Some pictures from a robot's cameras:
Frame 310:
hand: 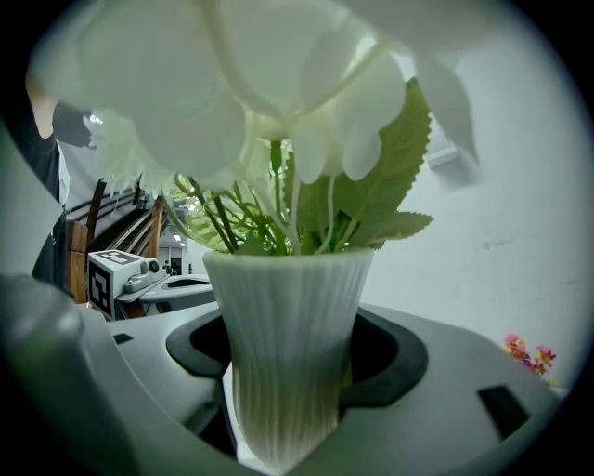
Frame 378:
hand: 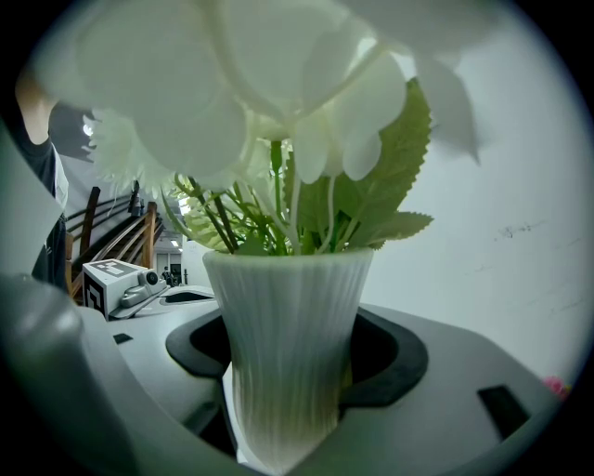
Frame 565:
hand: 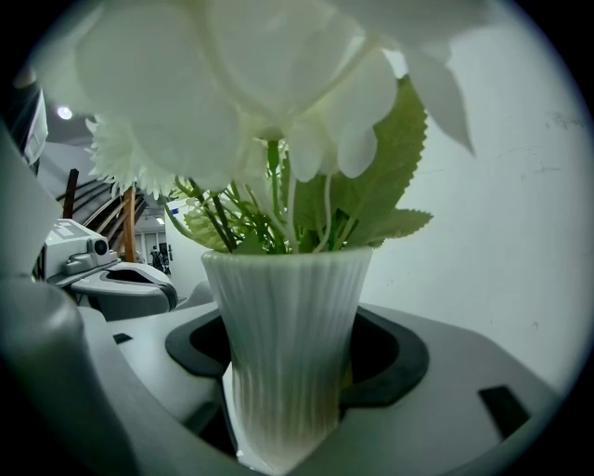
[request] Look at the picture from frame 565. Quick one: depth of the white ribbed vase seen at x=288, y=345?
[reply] 2.2 inches
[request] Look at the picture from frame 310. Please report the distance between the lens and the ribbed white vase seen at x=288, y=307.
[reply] 2.4 inches
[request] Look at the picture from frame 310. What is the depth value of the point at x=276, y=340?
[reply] 2.6 inches
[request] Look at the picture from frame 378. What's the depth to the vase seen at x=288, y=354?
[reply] 2.7 inches
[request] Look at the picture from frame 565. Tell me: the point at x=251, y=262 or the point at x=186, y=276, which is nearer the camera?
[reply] the point at x=251, y=262
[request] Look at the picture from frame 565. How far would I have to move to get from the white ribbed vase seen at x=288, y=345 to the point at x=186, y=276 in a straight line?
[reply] 137.9 inches
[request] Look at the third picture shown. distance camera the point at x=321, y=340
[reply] 2.2 inches
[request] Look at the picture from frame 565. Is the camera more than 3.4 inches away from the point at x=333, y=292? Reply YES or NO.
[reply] NO
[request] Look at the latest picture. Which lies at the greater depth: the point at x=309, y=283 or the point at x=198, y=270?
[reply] the point at x=198, y=270
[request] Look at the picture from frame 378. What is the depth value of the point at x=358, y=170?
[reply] 2.4 inches
